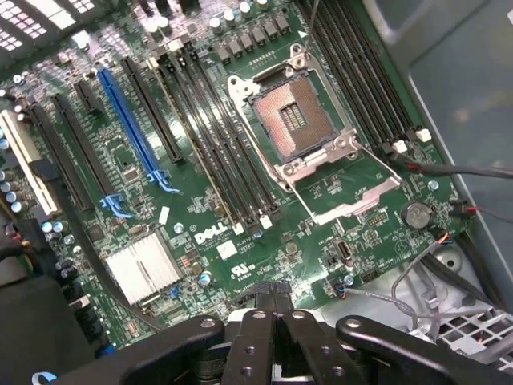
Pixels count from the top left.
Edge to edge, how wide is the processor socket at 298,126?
Something like 4.8 centimeters.
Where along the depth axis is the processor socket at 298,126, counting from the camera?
25.1 centimeters.
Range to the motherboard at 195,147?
The motherboard at 195,147 sits about 24.3 centimeters away.
